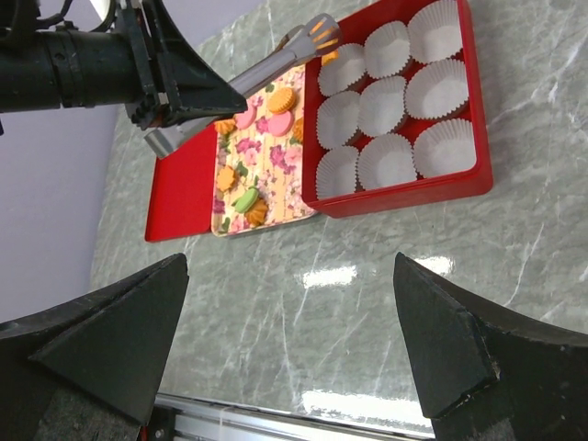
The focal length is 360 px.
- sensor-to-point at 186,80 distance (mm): 315
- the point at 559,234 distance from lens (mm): 326
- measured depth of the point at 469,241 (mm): 370
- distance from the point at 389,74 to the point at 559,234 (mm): 264
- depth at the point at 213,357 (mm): 544
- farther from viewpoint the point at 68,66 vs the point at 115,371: point at 68,66
